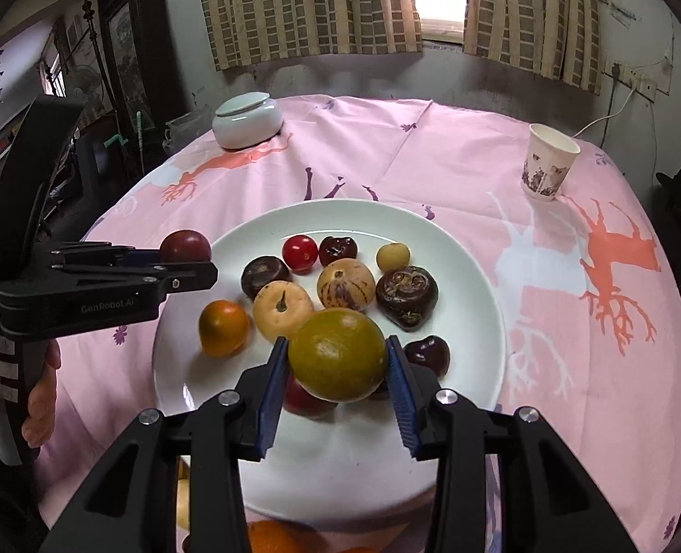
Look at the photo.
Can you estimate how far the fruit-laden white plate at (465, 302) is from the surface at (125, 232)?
Straight line: 459 mm.
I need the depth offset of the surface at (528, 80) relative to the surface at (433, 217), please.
338 mm farther.
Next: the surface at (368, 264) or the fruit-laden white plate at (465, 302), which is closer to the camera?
The fruit-laden white plate at (465, 302) is closer.
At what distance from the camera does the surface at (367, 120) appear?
Around 457 mm.
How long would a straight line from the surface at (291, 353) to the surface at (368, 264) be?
Just about 144 mm.
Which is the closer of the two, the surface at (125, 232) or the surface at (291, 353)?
It's the surface at (291, 353).
